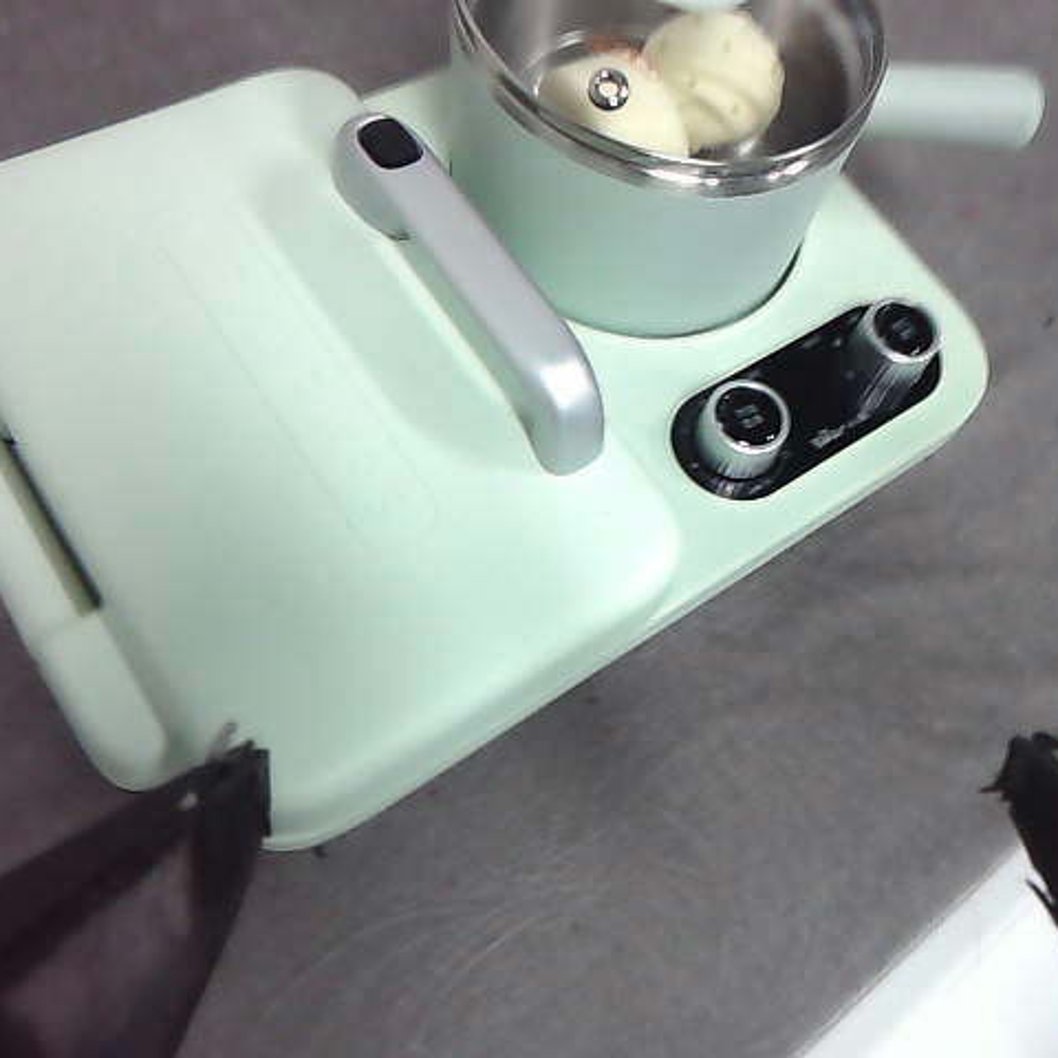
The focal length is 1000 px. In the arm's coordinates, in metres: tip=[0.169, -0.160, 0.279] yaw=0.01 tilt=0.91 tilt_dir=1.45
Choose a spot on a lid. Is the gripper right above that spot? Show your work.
Lid: pixel (673, 87)
Going straight down, the gripper lands at: (526, 1002)
Gap right in the picture ≈ 0.029 m
Gap up in the picture ≈ 0.289 m
Picture right, in the arm's axes = (cos(yaw), sin(yaw)) = (cos(0.01), sin(0.01)) = (1.000, 0.010)
Picture up, in the arm's axes = (-sin(yaw), cos(yaw)) = (-0.010, 1.000)
Move = gap right * picture right + gap up * picture up = 0.029 * (1.000, 0.010) + 0.289 * (-0.010, 1.000) = (0.026, 0.289) m
Goal = tip + move = (0.169, -0.160) + (0.026, 0.289) = (0.195, 0.129) m
Length of the move = sqrt(0.026^2 + 0.289^2) = 0.290 m
Lined up (within 0.02 m)? 0.290 >= 0.02, so no
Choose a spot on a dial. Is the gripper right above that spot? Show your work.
Dial: pixel (750, 415)
Going straight down, the gripper lands at: (526, 1002)
Gap right in the picture ≈ 0.068 m
Gap up in the picture ≈ 0.190 m
Picture right, in the arm's axes = (cos(yaw), sin(yaw)) = (cos(0.01), sin(0.01)) = (1.000, 0.010)
Picture up, in the arm's axes = (-sin(yaw), cos(yaw)) = (-0.010, 1.000)
Move = gap right * picture right + gap up * picture up = 0.068 * (1.000, 0.010) + 0.190 * (-0.010, 1.000) = (0.066, 0.191) m
Goal = tip + move = (0.169, -0.160) + (0.066, 0.191) = (0.235, 0.031) m
Length of the move = sqrt(0.066^2 + 0.191^2) = 0.202 m
Lined up (within 0.02 m)? 0.202 >= 0.02, so no
